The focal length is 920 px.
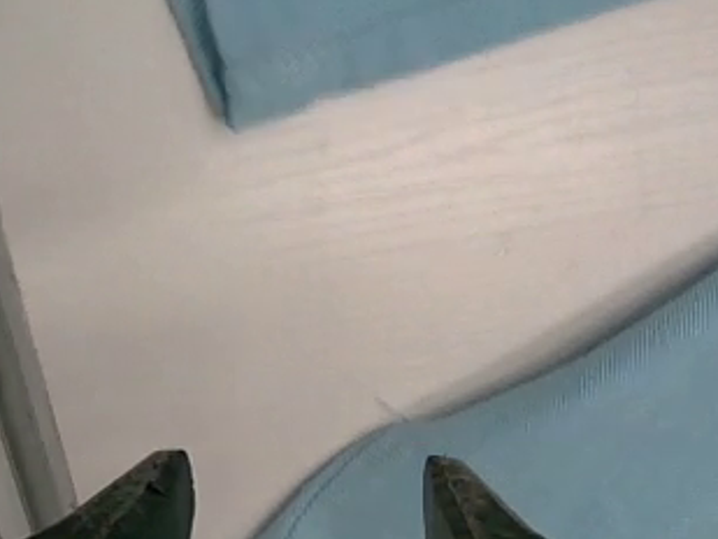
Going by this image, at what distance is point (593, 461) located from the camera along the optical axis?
29.1 centimetres

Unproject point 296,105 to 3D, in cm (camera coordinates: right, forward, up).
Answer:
(-1.5, 22.2, 3.8)

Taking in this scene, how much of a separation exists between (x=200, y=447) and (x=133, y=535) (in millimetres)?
140

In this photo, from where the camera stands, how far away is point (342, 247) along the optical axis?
24.0 cm

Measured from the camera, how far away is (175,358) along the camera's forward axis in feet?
0.777

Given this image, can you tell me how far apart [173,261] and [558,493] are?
0.485ft

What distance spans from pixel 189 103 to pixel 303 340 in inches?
2.73

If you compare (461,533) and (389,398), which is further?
(389,398)

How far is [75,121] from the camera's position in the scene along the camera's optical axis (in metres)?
0.210

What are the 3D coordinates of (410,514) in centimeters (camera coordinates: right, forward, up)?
(1.6, 27.1, -7.4)

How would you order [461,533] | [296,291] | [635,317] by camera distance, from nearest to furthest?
[461,533] → [296,291] → [635,317]

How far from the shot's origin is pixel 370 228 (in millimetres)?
241

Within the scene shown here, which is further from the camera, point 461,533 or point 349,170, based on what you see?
point 349,170

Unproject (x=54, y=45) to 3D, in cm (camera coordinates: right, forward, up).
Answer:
(-6.6, 20.3, 4.8)

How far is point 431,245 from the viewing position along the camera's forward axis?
24.8 cm

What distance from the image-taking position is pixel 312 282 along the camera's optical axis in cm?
24.1

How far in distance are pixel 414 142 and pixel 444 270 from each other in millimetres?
37

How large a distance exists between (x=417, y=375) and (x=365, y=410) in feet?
0.058

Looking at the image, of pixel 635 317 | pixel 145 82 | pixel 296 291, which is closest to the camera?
pixel 145 82

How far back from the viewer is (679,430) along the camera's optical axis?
297mm

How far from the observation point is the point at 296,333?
0.245m

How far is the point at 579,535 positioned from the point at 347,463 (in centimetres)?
9.3
